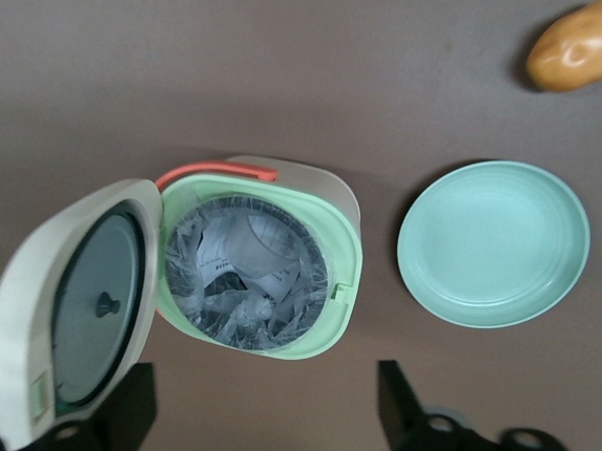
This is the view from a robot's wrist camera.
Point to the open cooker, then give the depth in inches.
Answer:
(338, 230), 13 in
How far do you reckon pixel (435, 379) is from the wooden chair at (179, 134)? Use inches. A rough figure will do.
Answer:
wooden chair not visible
